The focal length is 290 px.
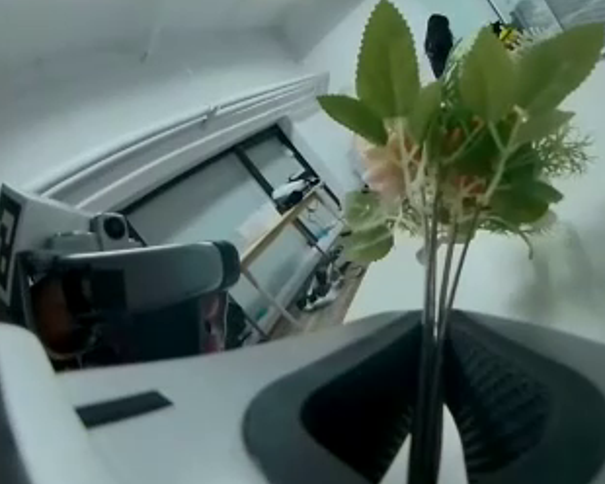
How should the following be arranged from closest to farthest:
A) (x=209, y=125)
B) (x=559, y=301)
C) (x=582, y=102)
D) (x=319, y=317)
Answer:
(x=559, y=301), (x=582, y=102), (x=319, y=317), (x=209, y=125)

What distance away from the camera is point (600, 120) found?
0.205 m

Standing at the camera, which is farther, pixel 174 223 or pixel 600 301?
pixel 174 223

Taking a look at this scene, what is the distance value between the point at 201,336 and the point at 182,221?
3.234 m

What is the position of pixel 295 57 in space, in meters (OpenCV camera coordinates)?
(-0.306, -2.903, 4.355)

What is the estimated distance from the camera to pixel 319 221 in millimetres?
3892

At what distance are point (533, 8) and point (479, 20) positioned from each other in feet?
8.864

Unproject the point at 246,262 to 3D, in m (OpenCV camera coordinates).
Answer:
(-0.399, 0.149, 2.308)

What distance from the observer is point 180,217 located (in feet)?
10.478

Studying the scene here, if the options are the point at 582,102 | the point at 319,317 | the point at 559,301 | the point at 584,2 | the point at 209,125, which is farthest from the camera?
the point at 209,125

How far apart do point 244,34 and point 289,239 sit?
2.983 meters

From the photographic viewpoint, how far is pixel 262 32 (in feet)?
13.342

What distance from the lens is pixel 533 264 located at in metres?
0.179

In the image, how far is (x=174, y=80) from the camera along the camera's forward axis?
305.2 centimetres

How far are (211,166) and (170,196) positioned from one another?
24.12 inches

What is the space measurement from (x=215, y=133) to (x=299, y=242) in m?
1.542

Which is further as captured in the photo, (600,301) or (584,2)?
(584,2)

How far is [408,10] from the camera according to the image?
312.7 cm

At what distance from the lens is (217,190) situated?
11.554 feet

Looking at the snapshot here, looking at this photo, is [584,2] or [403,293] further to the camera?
[584,2]

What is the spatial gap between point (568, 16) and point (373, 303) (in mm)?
1230

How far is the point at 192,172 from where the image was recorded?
3.422 m

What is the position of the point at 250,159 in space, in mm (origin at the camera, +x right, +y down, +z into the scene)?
(-695, -1024, 3891)
